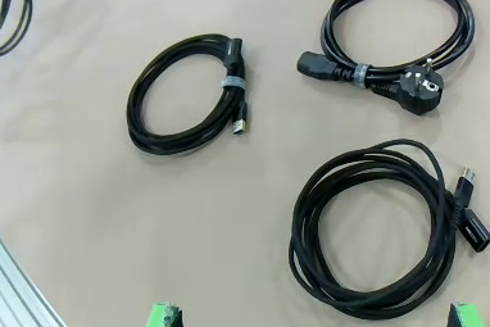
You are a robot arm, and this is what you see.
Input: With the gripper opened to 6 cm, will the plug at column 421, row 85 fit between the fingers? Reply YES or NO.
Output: YES
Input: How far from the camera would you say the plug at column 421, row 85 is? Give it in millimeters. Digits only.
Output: 367
